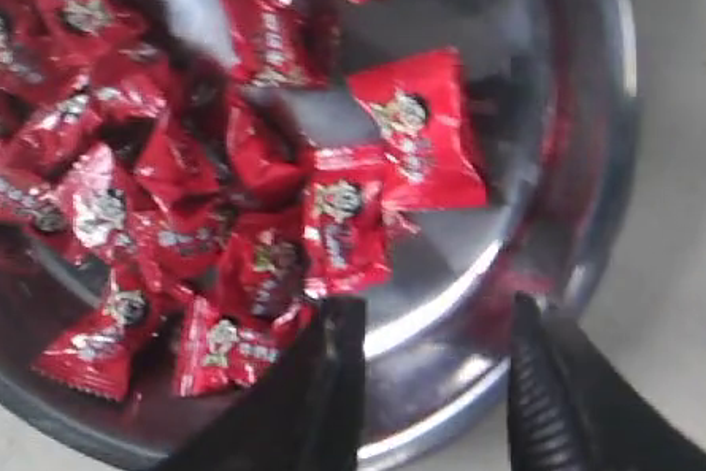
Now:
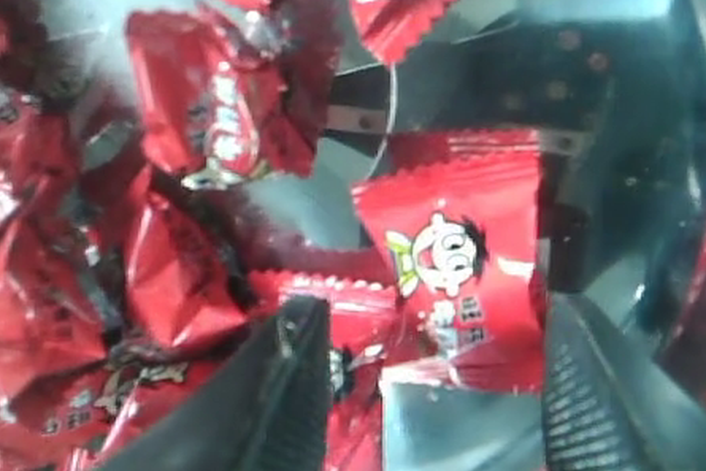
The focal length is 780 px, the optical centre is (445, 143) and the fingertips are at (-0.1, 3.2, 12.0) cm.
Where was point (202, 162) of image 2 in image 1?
[262, 67]
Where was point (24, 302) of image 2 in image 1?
[174, 156]
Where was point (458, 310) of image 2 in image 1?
[417, 146]
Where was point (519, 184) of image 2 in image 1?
[442, 71]
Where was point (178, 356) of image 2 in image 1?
[260, 202]
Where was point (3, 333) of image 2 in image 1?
[164, 175]
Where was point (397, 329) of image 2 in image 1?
[384, 174]
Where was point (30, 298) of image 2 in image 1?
[177, 155]
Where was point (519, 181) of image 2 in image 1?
[442, 69]
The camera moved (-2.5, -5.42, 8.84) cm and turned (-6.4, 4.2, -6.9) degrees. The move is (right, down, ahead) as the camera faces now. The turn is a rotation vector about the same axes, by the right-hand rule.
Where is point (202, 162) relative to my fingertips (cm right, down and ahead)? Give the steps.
In image 1: (262, 67)
Lens distortion: small
Without the rotation = (262, 67) rotated by (6.4, -4.2, 6.9) degrees = (213, -51)
Disparity in y = -51 - 162 = -213 px
Pixels from centre = -51 - 143 = -194 px
Depth = (focal length × move down - pixels from centre × move ahead) / disparity = (780 × (-5.42) - (-194) × 8.84) / (-213) = (-4227.6 - (-1714.96)) / (-213) = -2512.64 / (-213) = 11.8 cm
Right of the camera = (x - centre x) × depth / focal length = (202 - 445) × 11.8 / 780 = -3.7 cm
Down from the camera = (y - centre y) × depth / focal length = (162 - 143) × 11.8 / 780 = 0.3 cm
Offset = (right, down, depth) - fingertips = (-3.7, 0.3, 11.8) - (-0.1, 3.2, 12.0) = (-3.6, -2.9, -0.2) cm
Between the fingers? no
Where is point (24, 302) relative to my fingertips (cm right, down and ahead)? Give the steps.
In image 1: (174, 156)
Lens distortion: small
Without the rotation = (174, 156) rotated by (6.4, -4.2, 6.9) degrees = (112, 30)
Disparity in y = 30 - 302 = -272 px
Pixels from centre = 30 - 143 = -113 px
Depth = (focal length × move down - pixels from centre × move ahead) / disparity = (780 × (-5.42) - (-113) × 8.84) / (-272) = (-4227.6 - (-998.92)) / (-272) = -3228.68 / (-272) = 11.9 cm
Right of the camera = (x - centre x) × depth / focal length = (24 - 445) × 11.9 / 780 = -6.4 cm
Down from the camera = (y - centre y) × depth / focal length = (302 - 143) × 11.9 / 780 = 2.4 cm
Offset = (right, down, depth) - fingertips = (-6.4, 2.4, 11.9) - (-0.1, 3.2, 12.0) = (-6.3, -0.8, -0.1) cm
Between the fingers? no
